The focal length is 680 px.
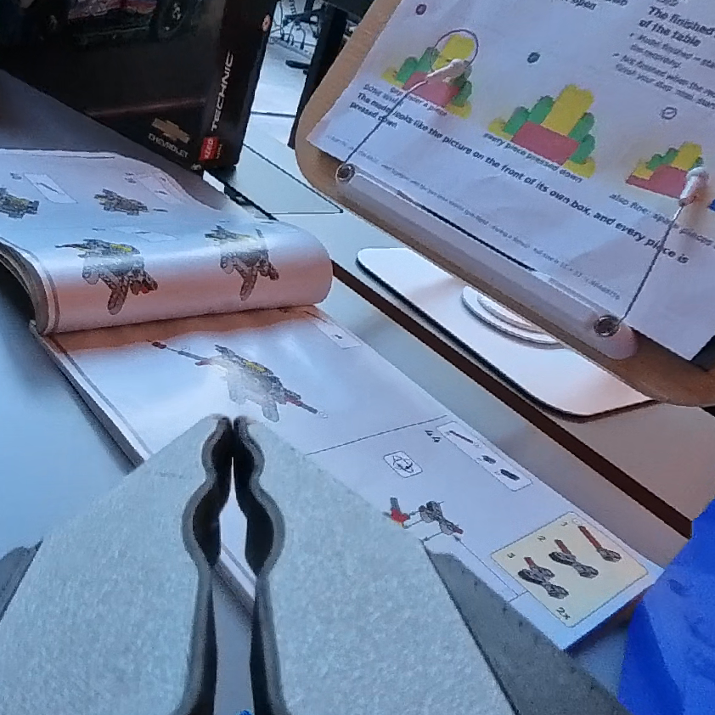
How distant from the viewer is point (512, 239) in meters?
0.435

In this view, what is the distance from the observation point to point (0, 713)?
61 millimetres

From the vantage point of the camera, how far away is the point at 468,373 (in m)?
0.473

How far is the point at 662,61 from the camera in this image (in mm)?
442

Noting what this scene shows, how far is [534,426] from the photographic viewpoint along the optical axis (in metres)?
0.439

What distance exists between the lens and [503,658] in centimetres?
7.9

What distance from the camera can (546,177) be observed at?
444 millimetres

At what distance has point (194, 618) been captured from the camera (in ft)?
0.256

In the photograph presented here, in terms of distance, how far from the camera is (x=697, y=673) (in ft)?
0.680
